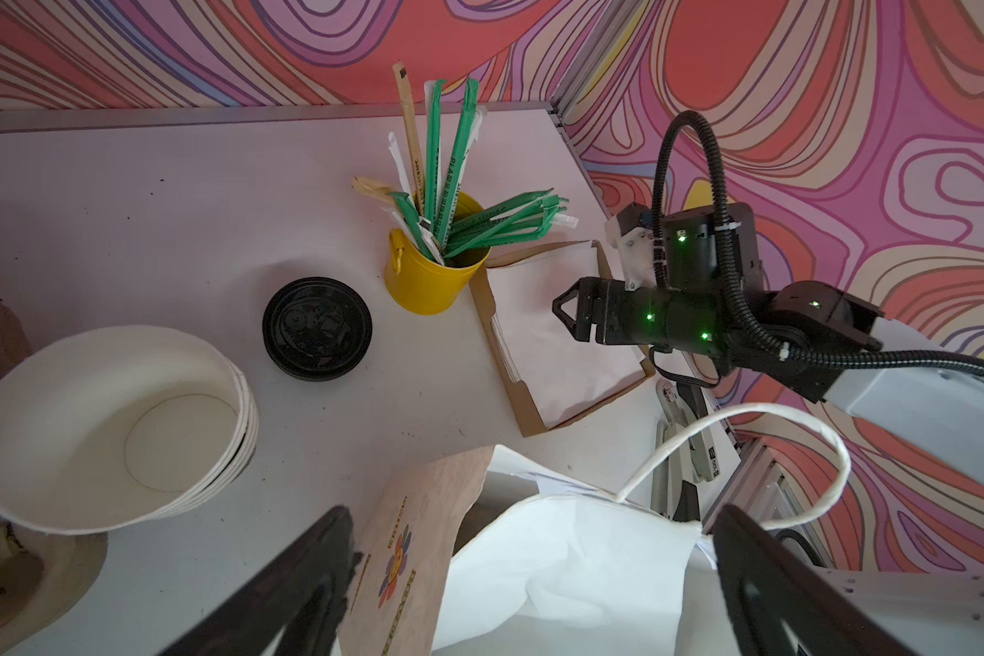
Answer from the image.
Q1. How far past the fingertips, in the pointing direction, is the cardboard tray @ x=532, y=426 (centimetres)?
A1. I'd say 27.7 cm.

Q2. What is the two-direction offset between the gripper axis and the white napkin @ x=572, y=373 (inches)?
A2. Shift 2.1 in to the right and 7.4 in down.

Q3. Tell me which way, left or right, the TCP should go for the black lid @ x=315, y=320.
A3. Left, that's it.

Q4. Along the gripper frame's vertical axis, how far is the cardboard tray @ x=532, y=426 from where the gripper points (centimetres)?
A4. Move the gripper 21.7 cm down.

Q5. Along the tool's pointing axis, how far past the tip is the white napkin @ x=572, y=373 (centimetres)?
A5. Roughly 33.8 cm.

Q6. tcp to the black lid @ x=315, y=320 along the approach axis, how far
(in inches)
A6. Roughly 10.3 in ahead of the tips.

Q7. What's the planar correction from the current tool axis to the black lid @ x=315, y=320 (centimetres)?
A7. The alignment correction needed for the black lid @ x=315, y=320 in the end effector's frame is 21.2 cm to the left and 7.7 cm down.

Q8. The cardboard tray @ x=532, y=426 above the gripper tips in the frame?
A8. Yes.

